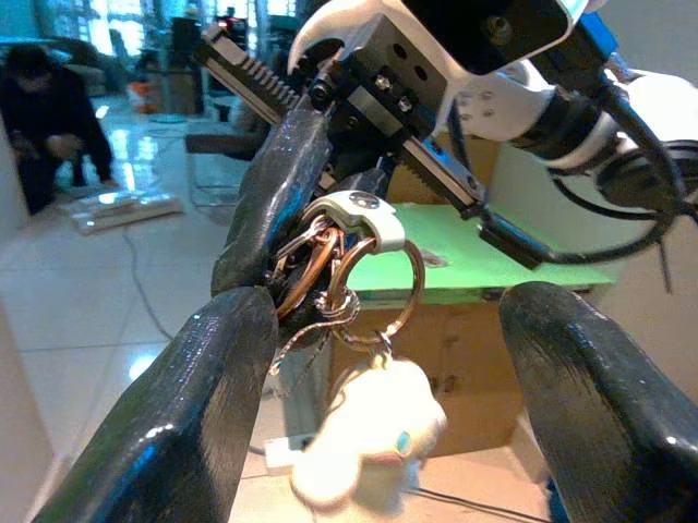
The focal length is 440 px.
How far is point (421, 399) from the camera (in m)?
0.118
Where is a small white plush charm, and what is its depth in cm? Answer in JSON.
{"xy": [384, 424], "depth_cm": 11.4}
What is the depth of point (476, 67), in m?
0.129
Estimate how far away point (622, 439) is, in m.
0.060
